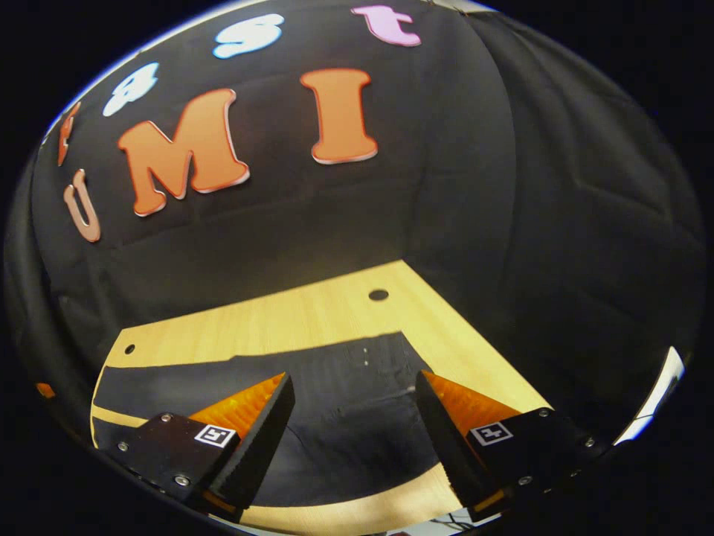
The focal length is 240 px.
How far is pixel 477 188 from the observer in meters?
0.667

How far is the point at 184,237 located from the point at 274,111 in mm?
412

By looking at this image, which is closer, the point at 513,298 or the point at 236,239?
the point at 236,239

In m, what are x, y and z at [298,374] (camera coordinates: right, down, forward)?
(-0.113, 0.236, 0.412)

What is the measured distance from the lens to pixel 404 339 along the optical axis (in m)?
0.491

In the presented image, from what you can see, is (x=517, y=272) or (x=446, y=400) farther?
(x=517, y=272)

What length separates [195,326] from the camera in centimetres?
58.4

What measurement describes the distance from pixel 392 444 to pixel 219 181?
26.28 inches

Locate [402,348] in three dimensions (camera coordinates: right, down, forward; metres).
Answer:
(0.096, 0.188, 0.463)

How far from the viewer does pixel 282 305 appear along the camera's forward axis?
2.181ft

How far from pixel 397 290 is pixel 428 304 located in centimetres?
11.2

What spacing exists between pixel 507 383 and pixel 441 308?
0.288 m

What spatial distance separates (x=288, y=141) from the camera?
45.0cm

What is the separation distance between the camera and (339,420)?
0.311 m

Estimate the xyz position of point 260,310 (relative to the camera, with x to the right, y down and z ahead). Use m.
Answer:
(-0.282, 0.141, 0.648)

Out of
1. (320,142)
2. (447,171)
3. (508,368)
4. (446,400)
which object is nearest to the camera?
(446,400)

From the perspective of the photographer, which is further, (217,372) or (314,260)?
(314,260)

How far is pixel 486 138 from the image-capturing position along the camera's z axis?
56.1 centimetres

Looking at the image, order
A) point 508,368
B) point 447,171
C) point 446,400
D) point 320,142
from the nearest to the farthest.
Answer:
point 446,400 → point 508,368 → point 320,142 → point 447,171

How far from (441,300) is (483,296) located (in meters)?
0.326

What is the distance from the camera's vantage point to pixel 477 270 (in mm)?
810

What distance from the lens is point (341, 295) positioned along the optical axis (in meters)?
0.693

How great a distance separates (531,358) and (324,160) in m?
1.056
